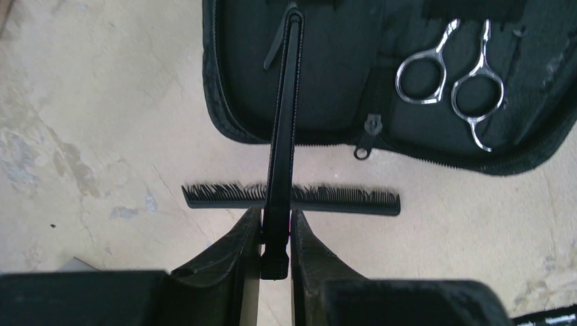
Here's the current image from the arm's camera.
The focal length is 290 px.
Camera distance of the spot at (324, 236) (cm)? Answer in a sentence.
The image puts the spot at (324, 236) at a depth of 23.5 cm.
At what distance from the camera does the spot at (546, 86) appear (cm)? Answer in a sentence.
The spot at (546, 86) is at a depth of 14.6 cm.
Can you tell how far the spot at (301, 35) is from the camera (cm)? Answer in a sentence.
As far as I can tell, the spot at (301, 35) is 11.4 cm from the camera.
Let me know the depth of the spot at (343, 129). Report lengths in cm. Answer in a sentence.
Seen from the camera, the spot at (343, 129) lies at a depth of 18.1 cm.
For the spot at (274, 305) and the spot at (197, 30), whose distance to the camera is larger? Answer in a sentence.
Between the spot at (274, 305) and the spot at (197, 30), the greater distance from the camera belongs to the spot at (274, 305).
